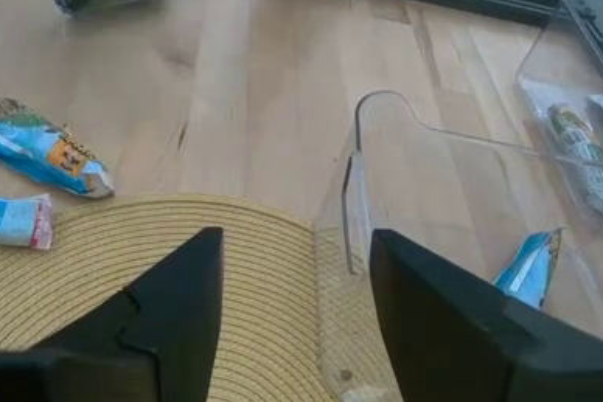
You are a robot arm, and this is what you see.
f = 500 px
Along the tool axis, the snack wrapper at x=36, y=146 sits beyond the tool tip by 22.1 centimeters.
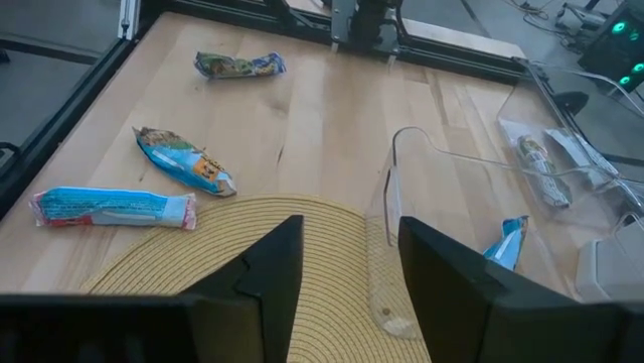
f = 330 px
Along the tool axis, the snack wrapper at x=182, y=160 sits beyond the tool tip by 22.4 centimeters.
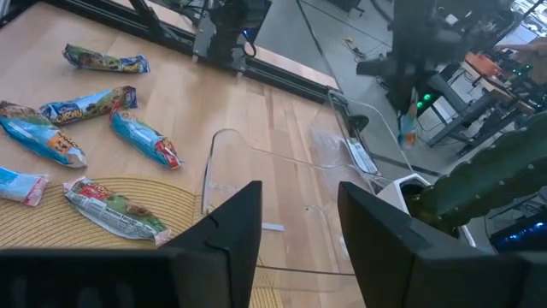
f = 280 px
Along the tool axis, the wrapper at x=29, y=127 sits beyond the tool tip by 22.3 centimeters.
